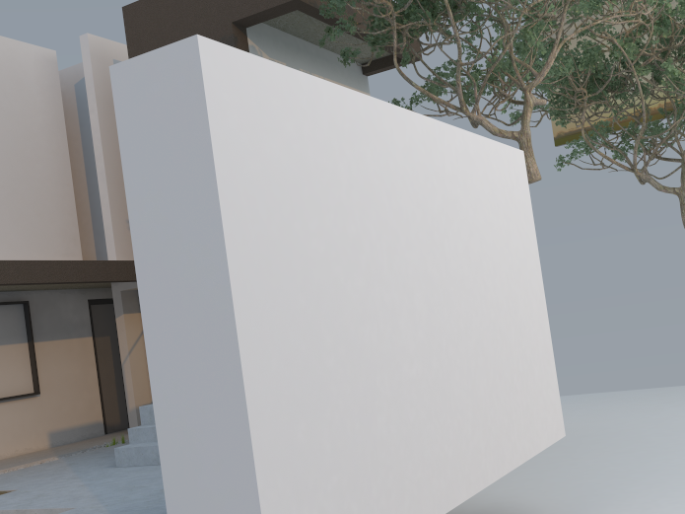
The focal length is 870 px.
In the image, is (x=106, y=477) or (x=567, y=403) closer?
(x=106, y=477)

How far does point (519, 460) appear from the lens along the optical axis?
5997 millimetres

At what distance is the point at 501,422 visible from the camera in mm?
5798

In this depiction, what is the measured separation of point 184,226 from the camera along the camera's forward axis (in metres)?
3.58

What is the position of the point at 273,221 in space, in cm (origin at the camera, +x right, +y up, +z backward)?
(-30, 15, -381)

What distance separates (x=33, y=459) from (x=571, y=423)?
23.5 ft

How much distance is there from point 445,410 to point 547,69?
554cm

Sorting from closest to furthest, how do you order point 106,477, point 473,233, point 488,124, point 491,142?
point 473,233 < point 491,142 < point 106,477 < point 488,124

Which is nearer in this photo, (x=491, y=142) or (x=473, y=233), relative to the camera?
(x=473, y=233)

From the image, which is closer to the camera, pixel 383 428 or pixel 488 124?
pixel 383 428

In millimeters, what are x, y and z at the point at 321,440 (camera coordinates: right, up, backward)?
(-92, -818, -3852)

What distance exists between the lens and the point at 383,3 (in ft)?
28.6

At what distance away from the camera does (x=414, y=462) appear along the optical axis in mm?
4602

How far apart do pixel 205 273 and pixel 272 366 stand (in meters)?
0.48

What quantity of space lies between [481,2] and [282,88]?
16.6 feet

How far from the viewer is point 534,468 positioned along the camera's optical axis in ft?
30.2

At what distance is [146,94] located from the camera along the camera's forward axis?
3.68m

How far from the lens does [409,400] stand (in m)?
4.67

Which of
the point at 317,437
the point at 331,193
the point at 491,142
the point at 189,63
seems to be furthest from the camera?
the point at 491,142

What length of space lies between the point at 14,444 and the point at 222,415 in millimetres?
9030

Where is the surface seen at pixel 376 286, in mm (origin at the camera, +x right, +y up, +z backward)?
(181, -156, -4553)

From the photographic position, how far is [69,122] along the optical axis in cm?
1409

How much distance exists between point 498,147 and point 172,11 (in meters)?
6.45
